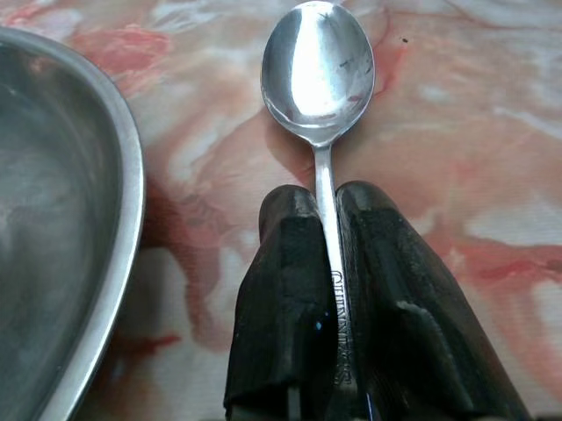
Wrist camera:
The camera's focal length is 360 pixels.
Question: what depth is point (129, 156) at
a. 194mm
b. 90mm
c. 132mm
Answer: b

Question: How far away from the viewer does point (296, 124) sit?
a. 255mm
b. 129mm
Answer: b

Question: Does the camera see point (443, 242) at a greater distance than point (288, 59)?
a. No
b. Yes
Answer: a

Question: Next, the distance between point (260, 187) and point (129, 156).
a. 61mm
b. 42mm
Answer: b

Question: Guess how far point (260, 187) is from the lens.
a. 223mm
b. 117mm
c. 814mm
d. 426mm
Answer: b

